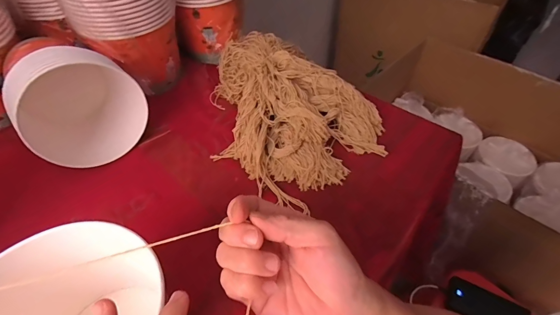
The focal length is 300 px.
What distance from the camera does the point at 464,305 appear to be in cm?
64.3

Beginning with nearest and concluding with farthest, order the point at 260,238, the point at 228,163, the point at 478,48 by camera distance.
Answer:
1. the point at 260,238
2. the point at 228,163
3. the point at 478,48

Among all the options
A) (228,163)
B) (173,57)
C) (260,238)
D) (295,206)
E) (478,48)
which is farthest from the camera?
(478,48)

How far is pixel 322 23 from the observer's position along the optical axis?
179.5 centimetres

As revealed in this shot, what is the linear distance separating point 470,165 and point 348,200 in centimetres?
70.7

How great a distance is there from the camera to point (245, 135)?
1.593 ft

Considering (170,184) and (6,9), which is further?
(6,9)

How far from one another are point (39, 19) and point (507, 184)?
46.93 inches

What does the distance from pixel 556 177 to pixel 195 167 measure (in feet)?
3.299

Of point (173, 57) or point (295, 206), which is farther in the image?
point (173, 57)

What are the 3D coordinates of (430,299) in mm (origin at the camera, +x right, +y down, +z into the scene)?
(331, 313, 662)

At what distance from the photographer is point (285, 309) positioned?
21.6cm

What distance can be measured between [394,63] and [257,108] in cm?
111.7

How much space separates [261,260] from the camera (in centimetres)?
20.9

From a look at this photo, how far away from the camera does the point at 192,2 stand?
56.8 centimetres

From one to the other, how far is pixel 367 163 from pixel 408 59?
38.89 inches

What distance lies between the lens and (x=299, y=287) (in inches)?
8.75

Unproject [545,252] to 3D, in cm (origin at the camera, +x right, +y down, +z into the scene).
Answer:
(50.9, 18.1, 57.7)

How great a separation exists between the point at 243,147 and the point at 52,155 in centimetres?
29.5

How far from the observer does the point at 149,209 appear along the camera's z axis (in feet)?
1.444

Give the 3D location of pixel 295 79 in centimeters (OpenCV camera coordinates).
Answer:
(2.7, -13.9, 53.4)

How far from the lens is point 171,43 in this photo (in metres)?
0.581

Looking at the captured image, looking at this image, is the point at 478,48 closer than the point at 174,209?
No
